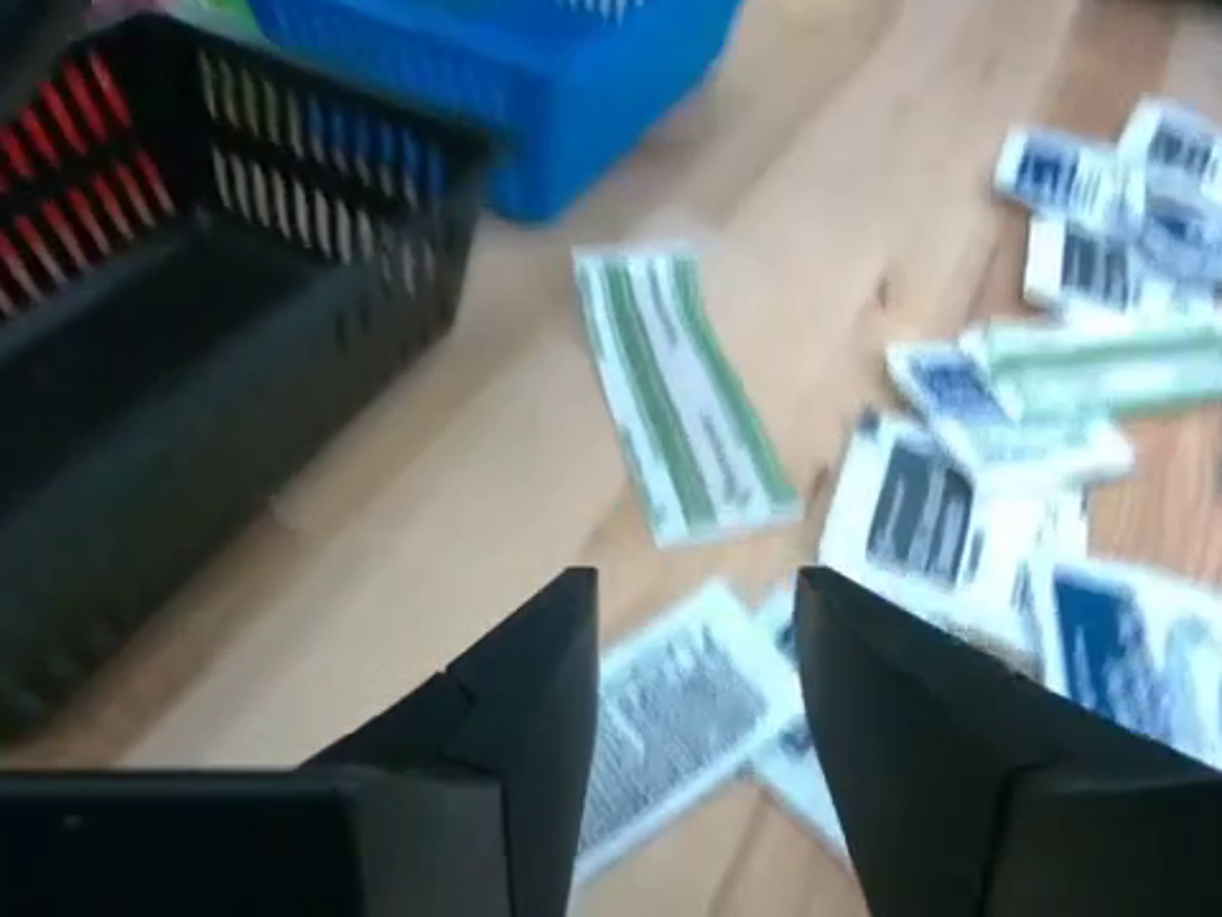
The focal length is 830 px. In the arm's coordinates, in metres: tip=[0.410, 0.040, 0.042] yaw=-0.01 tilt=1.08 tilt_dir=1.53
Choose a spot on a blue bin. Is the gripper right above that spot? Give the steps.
Blue bin: pixel (566, 72)
Going straight down, the gripper lands at: (668, 763)
Offset right in the image ≈ -0.025 m
Offset up in the image ≈ 0.138 m
Image right, in the arm's axes = (cos(yaw), sin(yaw)) = (cos(-0.01), sin(-0.01)) = (1.000, -0.010)
Image up, in the arm's axes = (-sin(yaw), cos(yaw)) = (0.010, 1.000)
Move = offset right × image right + offset up × image up = -0.025 × (1.000, -0.010) + 0.138 × (0.010, 1.000) = (-0.024, 0.138) m
Target = tip + move = (0.410, 0.040) + (-0.024, 0.138) = (0.386, 0.178) m
Distance to move = √((-0.024)² + 0.138²) = 0.140 m
Lined up (within 0.02 m)? 0.140 ≥ 0.02, so no
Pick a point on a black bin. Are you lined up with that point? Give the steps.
Black bin: pixel (166, 284)
Going straight down, the gripper lands at: (668, 763)
Offset right in the image ≈ -0.127 m
Offset up in the image ≈ 0.116 m
Image right, in the arm's axes = (cos(yaw), sin(yaw)) = (cos(-0.01), sin(-0.01)) = (1.000, -0.010)
Image up, in the arm's axes = (-sin(yaw), cos(yaw)) = (0.010, 1.000)
Move = offset right × image right + offset up × image up = -0.127 × (1.000, -0.010) + 0.116 × (0.010, 1.000) = (-0.126, 0.117) m
Target = tip + move = (0.410, 0.040) + (-0.126, 0.117) = (0.284, 0.157) m
Distance to move = √((-0.126)² + 0.117²) = 0.172 m
Lined up (within 0.02 m)? 0.172 ≥ 0.02, so no
